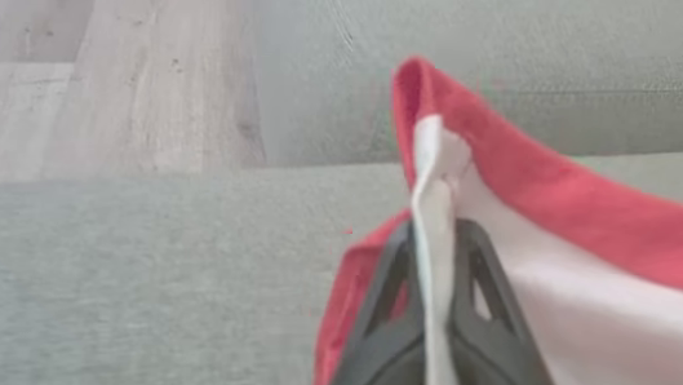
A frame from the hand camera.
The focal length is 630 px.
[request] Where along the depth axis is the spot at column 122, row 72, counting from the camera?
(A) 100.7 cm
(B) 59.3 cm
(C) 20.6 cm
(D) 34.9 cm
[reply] A
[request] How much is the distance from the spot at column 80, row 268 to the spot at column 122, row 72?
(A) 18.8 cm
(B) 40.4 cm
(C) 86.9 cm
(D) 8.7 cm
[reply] C
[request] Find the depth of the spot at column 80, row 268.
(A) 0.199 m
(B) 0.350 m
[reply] A
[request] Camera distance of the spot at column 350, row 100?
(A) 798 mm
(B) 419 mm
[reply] B
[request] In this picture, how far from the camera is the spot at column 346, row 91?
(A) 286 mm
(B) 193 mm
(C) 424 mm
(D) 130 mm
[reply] C
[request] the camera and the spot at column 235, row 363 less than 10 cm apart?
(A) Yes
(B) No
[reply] B
